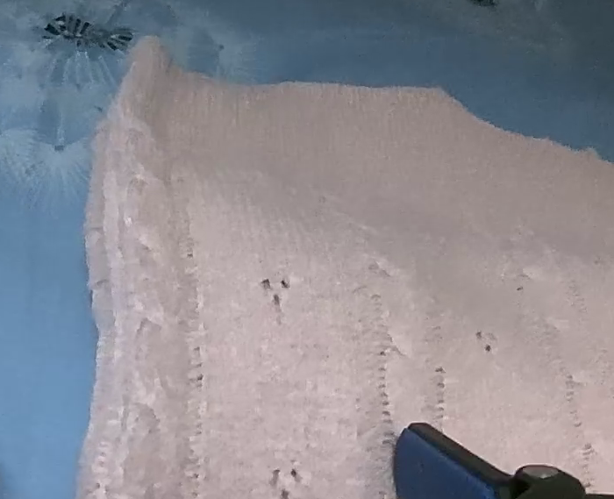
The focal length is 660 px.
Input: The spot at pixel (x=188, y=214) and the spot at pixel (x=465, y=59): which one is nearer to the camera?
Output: The spot at pixel (x=188, y=214)
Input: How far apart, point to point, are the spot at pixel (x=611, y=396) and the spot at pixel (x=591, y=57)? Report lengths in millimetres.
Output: 398 millimeters
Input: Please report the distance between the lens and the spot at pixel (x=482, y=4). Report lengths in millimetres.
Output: 526 millimeters
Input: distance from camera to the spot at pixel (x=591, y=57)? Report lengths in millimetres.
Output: 511 millimeters
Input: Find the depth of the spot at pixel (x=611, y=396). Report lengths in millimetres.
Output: 205 millimeters
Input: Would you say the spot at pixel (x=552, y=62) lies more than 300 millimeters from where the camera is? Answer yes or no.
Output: Yes
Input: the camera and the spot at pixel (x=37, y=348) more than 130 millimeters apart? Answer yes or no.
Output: Yes
